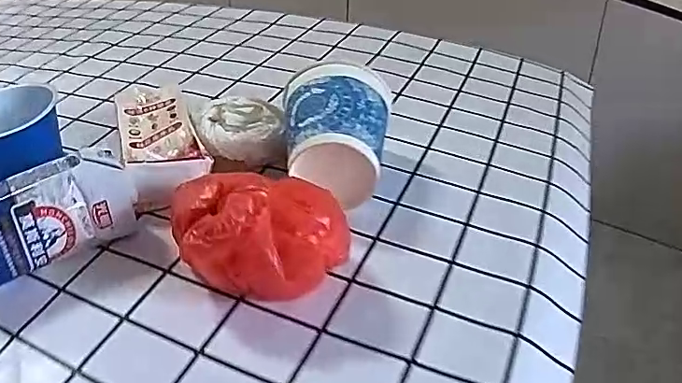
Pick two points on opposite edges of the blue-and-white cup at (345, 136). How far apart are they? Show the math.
Real size ≈ 5.5 cm
Opposite edges: (287, 127), (383, 143)
Size in pixels = sqrt((383 - 287)^2 + (143 - 127)^2) = 97 px
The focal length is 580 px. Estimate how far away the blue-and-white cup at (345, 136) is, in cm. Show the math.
Distance = focal length * real size / size in pixels = 580 * 5.5 / 97 = 32.9 cm
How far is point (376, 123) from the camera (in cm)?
32.1
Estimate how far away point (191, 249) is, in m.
0.265
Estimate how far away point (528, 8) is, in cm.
132.9
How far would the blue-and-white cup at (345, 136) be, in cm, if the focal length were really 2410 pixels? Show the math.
Distance = focal length * real size / size in pixels = 2410 * 5.5 / 97 = 136.6 cm
